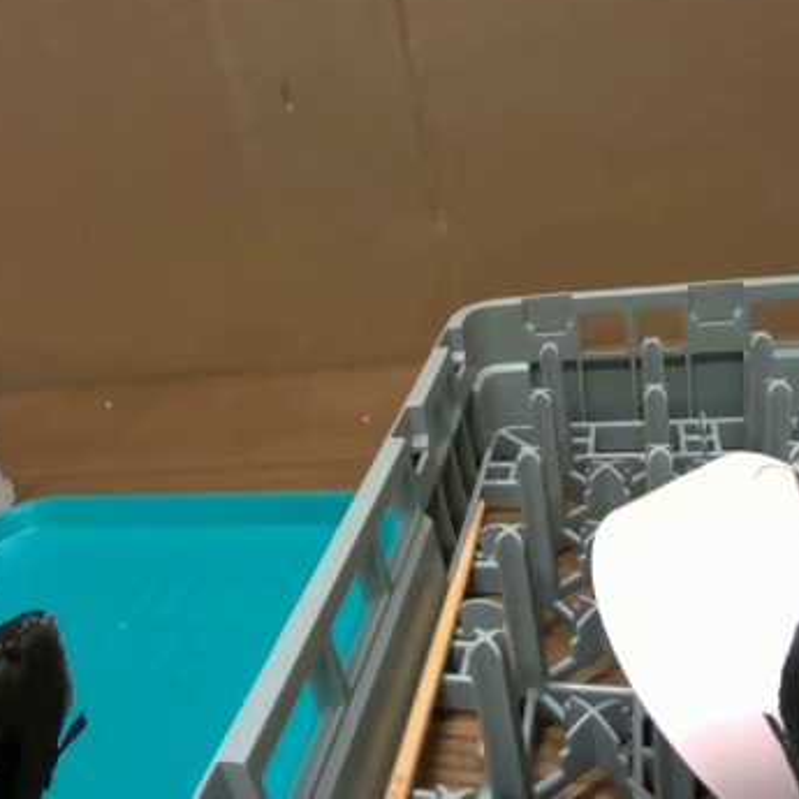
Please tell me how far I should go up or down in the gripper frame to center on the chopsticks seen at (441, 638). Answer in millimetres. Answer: 169 millimetres down
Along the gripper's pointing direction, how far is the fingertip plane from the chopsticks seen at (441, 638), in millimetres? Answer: about 181 millimetres
